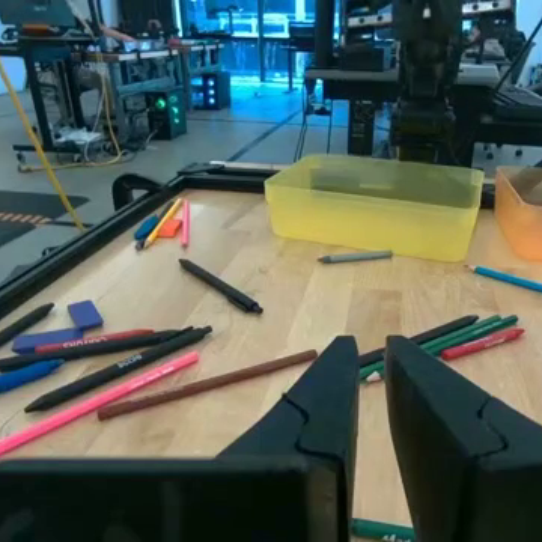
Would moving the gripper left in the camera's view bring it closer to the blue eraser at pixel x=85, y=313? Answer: yes
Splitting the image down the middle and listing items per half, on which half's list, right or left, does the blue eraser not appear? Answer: right
